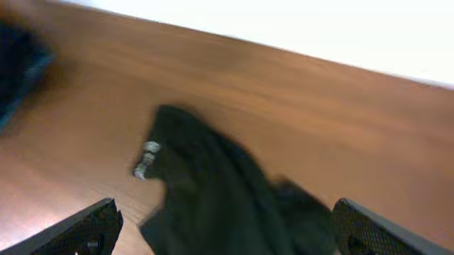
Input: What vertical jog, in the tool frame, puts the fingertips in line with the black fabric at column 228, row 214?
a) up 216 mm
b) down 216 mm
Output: b)
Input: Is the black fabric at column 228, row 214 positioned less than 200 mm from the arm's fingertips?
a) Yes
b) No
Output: b)
